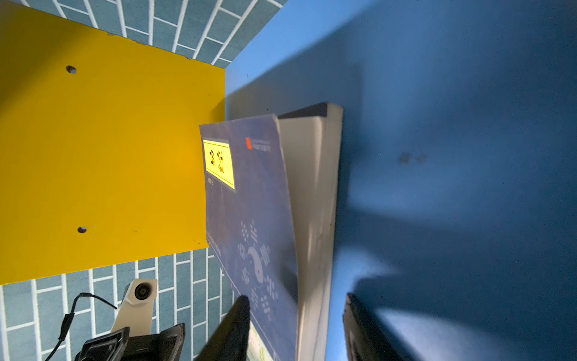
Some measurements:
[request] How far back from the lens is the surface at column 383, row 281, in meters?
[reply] approx. 0.083 m
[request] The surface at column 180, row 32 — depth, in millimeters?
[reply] approx. 370 mm
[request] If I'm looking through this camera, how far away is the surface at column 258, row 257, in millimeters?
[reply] approx. 119 mm
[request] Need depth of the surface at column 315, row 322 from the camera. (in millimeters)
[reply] approx. 100 mm
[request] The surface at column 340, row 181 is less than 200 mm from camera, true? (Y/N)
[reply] Y
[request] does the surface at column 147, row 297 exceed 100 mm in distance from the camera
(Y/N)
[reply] Y
